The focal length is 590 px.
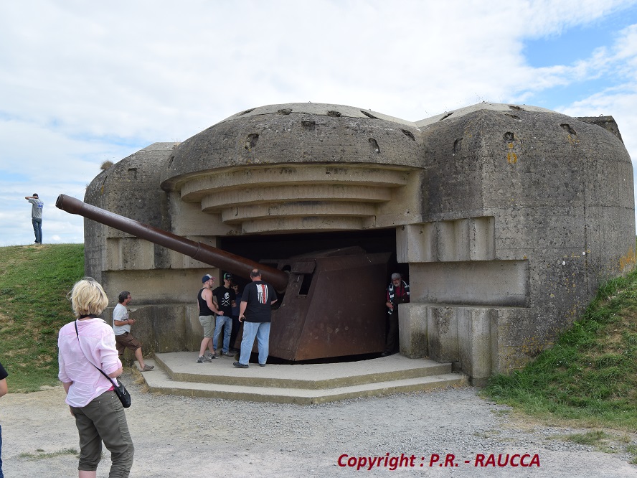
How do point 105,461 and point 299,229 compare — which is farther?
point 299,229

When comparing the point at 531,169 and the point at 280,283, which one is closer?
the point at 531,169

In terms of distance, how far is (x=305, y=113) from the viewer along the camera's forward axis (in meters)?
7.85

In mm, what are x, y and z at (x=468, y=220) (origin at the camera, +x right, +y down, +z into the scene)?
(1878, -229, 7375)

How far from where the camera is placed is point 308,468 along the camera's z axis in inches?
173

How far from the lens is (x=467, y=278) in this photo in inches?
303

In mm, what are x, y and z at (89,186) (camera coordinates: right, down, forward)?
(-3788, -871, 9750)

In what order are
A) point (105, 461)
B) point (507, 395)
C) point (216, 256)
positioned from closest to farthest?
1. point (105, 461)
2. point (507, 395)
3. point (216, 256)

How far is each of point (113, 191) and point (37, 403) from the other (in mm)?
3490

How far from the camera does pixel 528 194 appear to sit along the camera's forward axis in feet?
23.5

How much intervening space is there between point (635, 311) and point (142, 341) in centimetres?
677

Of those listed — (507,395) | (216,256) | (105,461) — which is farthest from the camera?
(216,256)

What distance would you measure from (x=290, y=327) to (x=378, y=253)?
1.93 metres

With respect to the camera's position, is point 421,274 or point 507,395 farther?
point 421,274

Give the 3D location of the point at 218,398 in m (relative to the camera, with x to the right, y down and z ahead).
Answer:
(-1.13, 1.80, 6.65)

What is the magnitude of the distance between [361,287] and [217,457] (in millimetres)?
4338

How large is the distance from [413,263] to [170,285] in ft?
12.9

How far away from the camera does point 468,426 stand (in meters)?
5.43

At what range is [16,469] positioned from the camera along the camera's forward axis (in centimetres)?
461

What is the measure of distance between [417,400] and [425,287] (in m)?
2.17

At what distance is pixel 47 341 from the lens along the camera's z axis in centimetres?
953

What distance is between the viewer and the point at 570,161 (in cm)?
727

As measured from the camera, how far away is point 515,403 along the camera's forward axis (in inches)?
243
